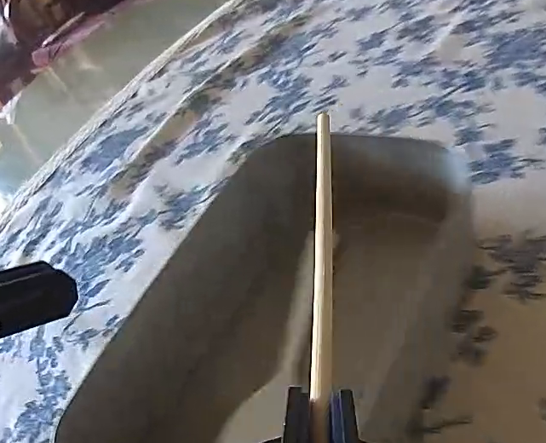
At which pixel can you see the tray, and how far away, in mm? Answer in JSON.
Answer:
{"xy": [152, 351], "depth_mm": 239}

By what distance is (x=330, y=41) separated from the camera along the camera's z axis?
1.630ft

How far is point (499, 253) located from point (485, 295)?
2.8cm

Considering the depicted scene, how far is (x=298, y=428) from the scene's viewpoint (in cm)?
10.0

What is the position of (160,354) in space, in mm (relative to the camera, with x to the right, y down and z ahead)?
(-55, 63, 242)

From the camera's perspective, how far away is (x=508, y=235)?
0.829 feet

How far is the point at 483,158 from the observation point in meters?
0.302

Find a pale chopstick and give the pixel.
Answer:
[320,249]

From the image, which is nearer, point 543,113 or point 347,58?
point 543,113

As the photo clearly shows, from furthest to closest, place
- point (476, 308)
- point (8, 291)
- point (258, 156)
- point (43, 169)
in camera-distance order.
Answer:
point (43, 169) > point (258, 156) > point (476, 308) > point (8, 291)

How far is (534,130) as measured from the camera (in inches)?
11.94

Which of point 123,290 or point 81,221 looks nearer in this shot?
point 123,290

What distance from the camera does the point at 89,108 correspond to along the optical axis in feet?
2.004

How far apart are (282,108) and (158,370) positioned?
25.5cm

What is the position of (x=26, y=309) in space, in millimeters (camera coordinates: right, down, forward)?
(-88, 29, 170)

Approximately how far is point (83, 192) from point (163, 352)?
250 mm

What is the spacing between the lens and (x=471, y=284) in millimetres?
240

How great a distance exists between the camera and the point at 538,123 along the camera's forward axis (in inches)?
12.07

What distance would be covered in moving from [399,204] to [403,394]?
124mm
